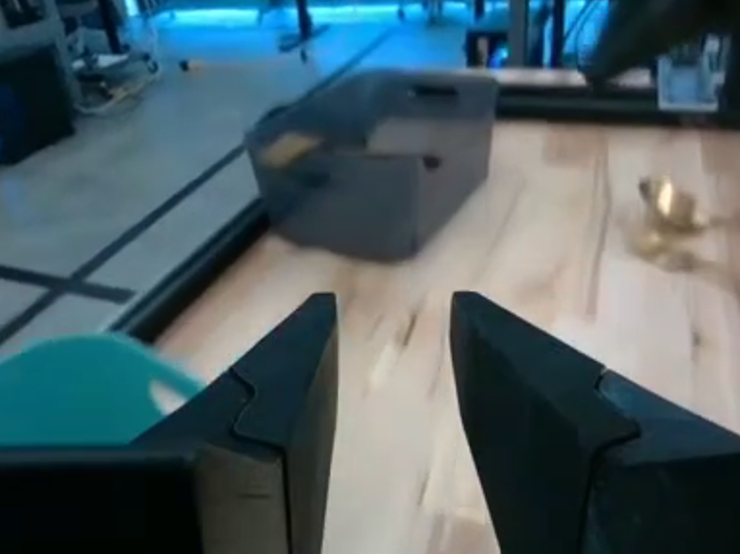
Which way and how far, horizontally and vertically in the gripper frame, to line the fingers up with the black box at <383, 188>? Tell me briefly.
The gripper should go 19 mm right and 69 mm down.
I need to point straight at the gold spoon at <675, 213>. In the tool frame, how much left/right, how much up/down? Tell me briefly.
You'd move 235 mm right and 100 mm down.
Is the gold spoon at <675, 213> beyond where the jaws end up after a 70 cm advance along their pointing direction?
No.
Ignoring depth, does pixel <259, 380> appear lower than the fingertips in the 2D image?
Yes.
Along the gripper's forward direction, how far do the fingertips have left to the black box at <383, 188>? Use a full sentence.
The remaining forward travel before the fingers are even with the black box at <383, 188> is 292 mm.
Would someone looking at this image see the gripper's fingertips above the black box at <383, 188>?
No.
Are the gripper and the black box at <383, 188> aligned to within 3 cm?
No.
